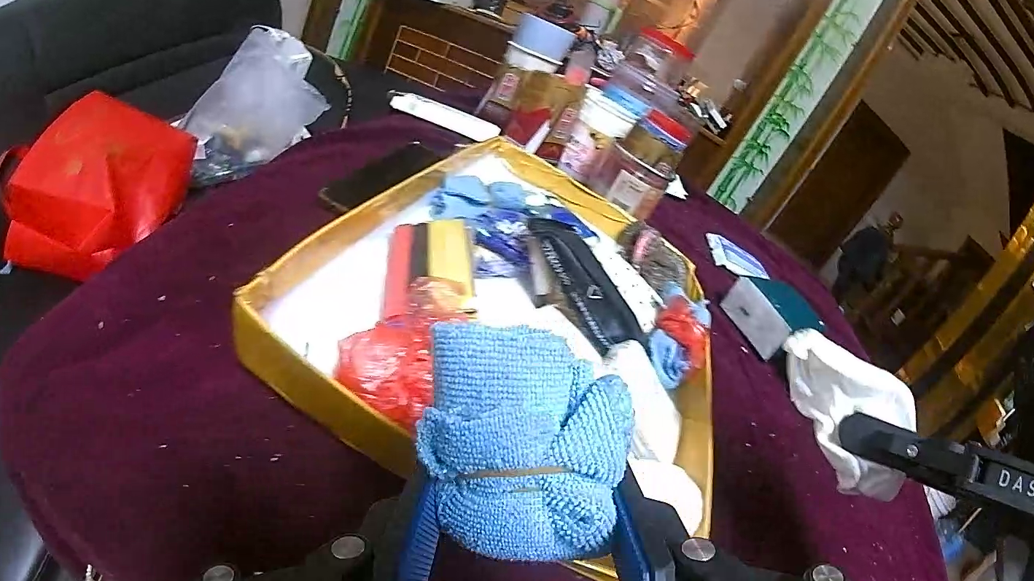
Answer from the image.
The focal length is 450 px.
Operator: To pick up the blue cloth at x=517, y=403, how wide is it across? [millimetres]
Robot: Around 49 millimetres across.
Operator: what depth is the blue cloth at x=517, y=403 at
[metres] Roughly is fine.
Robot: Close to 0.10 metres.
